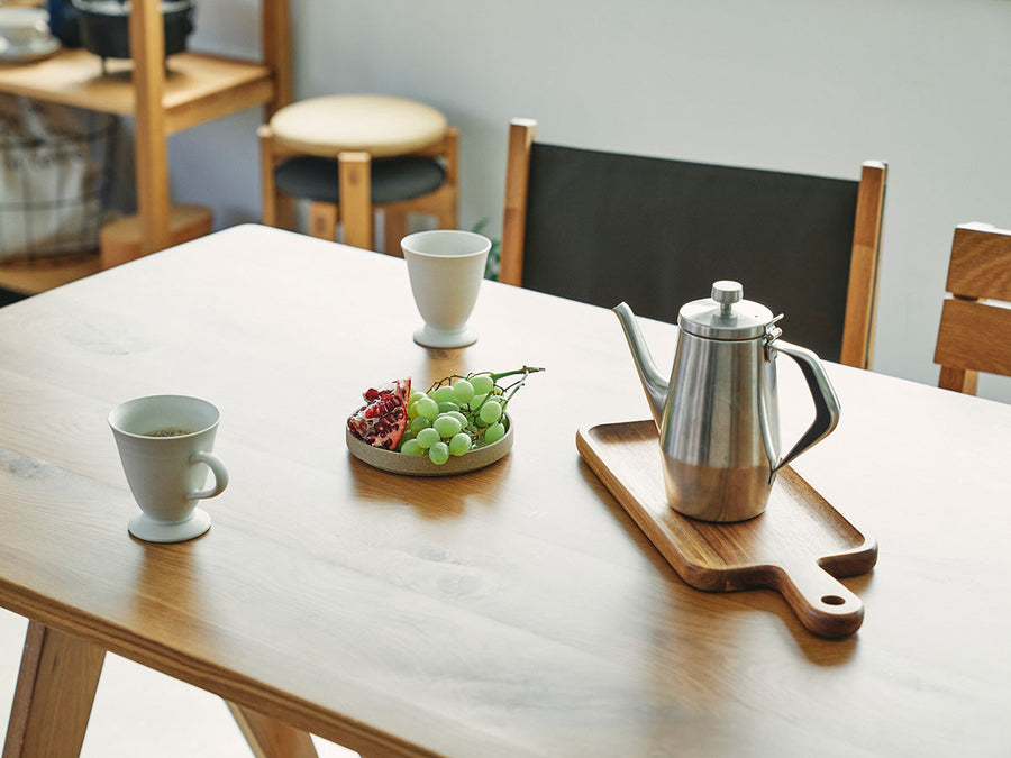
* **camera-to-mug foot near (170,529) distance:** 5 ft
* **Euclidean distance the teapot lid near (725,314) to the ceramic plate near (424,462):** 1 ft
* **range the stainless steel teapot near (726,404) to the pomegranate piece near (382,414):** 1 ft
